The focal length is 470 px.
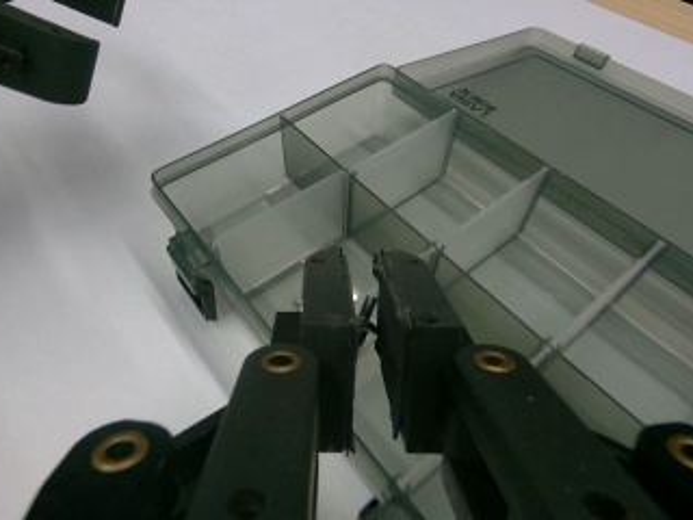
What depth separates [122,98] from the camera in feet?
0.935

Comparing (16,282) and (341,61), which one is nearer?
(16,282)

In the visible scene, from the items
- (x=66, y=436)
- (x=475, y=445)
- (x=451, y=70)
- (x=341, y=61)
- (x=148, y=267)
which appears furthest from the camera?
(x=341, y=61)

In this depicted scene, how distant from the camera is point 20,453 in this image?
0.532 ft

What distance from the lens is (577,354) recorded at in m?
0.188

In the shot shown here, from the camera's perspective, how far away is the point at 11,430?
167mm

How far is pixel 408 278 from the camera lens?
85 millimetres

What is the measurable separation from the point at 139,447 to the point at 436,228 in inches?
7.38

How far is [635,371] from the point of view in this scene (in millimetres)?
185

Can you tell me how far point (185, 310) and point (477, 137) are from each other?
14.9cm

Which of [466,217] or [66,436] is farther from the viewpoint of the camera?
[466,217]

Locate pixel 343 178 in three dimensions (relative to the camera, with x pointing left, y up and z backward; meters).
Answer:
(0.001, 0.032, -0.187)

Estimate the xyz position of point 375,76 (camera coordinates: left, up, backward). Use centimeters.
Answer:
(-1.4, 9.1, -23.5)

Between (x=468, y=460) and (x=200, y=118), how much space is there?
25.8cm

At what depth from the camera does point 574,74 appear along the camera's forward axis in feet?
0.965

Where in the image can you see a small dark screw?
(364, 315)

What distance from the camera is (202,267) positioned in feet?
0.558

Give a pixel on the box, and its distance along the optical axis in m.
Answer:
(221,163), 0.204 m

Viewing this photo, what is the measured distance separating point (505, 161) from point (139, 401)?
179mm
